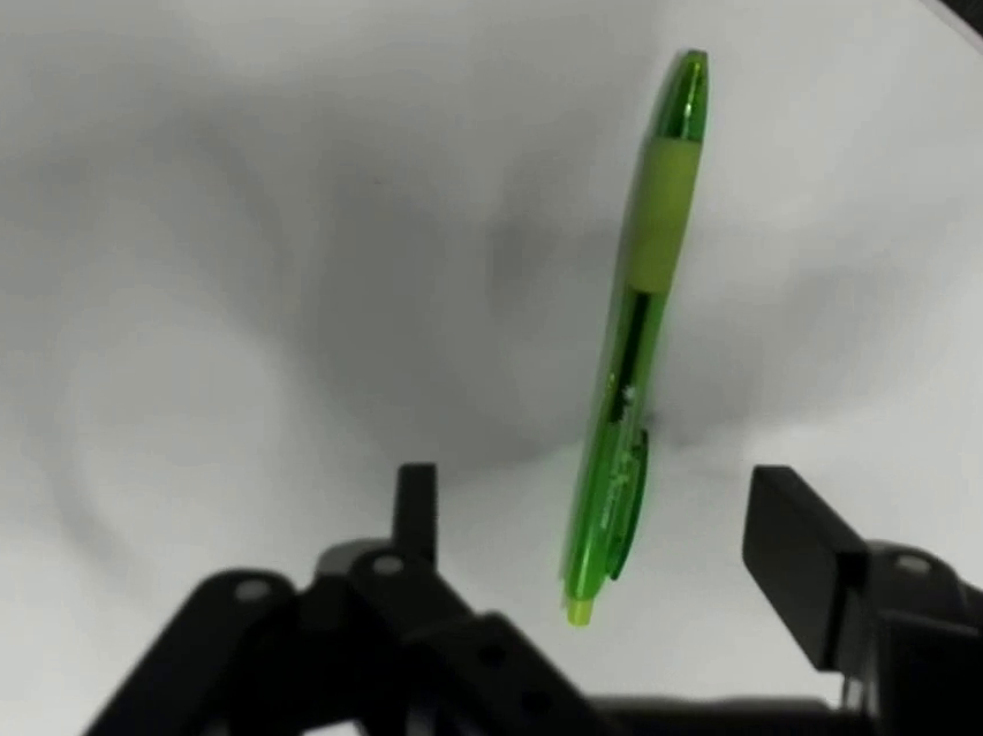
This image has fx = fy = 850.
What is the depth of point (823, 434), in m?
0.201
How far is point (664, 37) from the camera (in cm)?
17.1
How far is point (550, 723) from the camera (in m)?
0.084
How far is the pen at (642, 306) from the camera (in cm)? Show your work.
Physical size ≈ 13.8 cm
Opposite edges: (585, 625), (688, 51)
Size in pixels = sqrt((688 - 585)^2 + (625 - 51)^2) = 583 px
Distance from the camera = focal length * physical size / size in pixels = 850 * 13.8 / 583 = 20.1 cm
